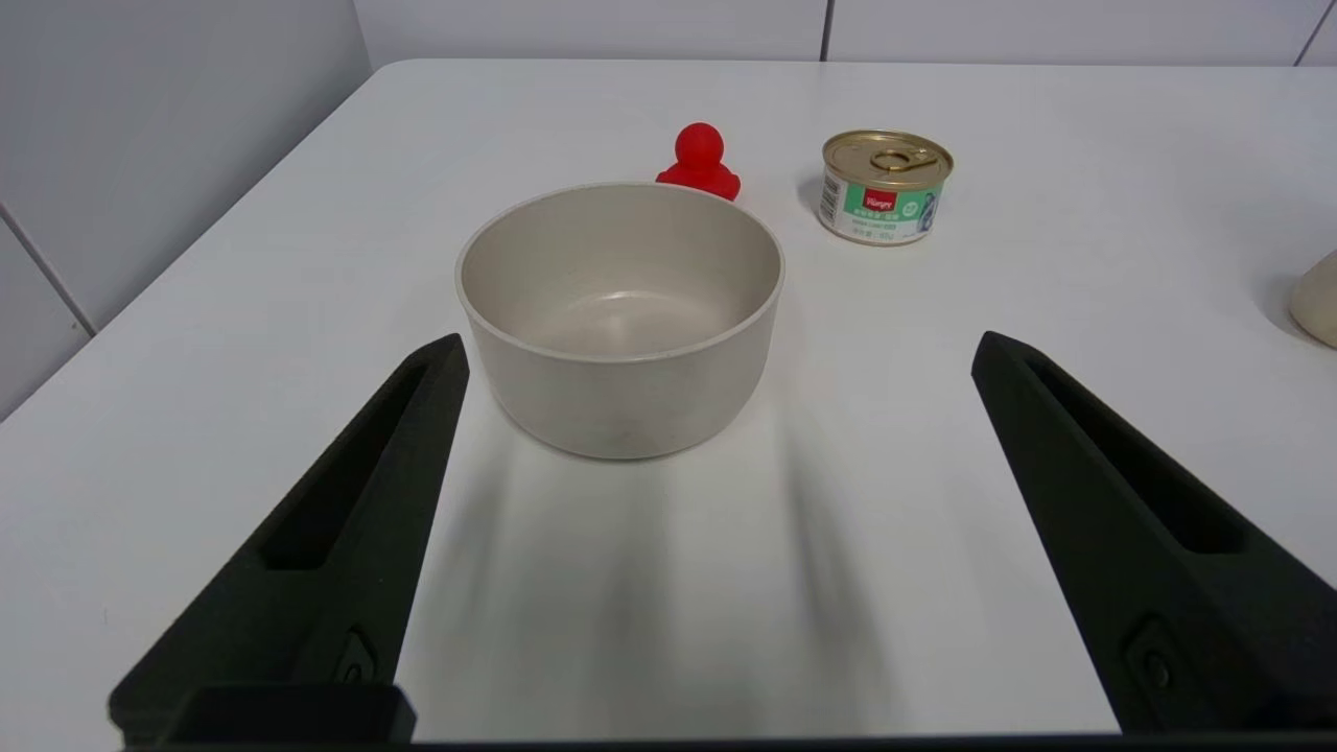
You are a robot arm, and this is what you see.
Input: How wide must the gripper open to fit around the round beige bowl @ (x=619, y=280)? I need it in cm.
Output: 9.4
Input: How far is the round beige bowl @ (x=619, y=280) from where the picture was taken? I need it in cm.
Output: 29.7
